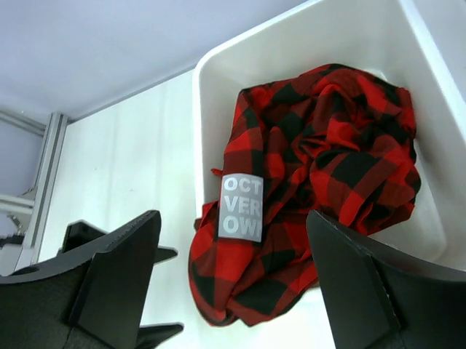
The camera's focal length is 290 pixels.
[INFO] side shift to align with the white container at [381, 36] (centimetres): 20.0 right
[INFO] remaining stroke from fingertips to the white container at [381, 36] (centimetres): 31.0
